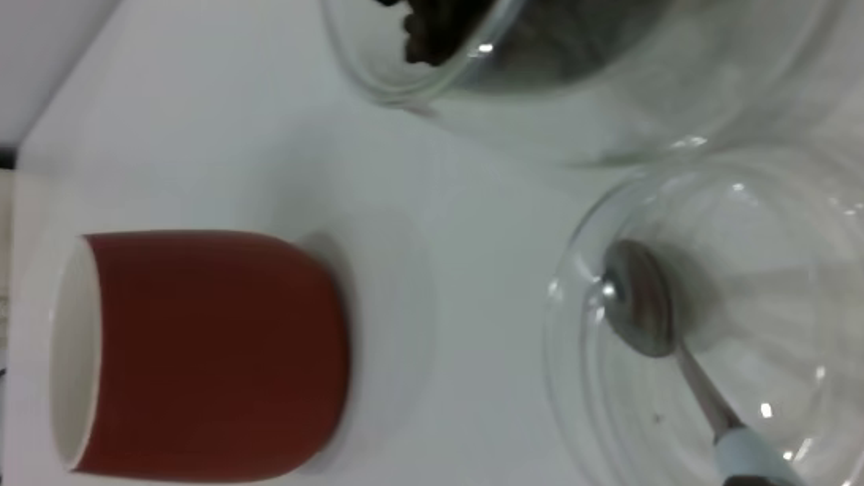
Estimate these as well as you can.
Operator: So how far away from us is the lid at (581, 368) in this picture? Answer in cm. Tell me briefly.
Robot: The z-distance from the camera to the lid at (581, 368) is 24.1 centimeters.
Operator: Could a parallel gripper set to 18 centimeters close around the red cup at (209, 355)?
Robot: yes
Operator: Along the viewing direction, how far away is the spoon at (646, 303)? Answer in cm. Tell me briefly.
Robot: The spoon at (646, 303) appears at a camera distance of 21.5 centimeters.
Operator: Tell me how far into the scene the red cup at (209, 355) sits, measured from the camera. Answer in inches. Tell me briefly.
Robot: Seen from the camera, the red cup at (209, 355) lies at a depth of 12.4 inches.
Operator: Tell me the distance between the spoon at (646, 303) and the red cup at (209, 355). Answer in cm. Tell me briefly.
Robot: Between the spoon at (646, 303) and the red cup at (209, 355), the distance is 15.8 centimeters.
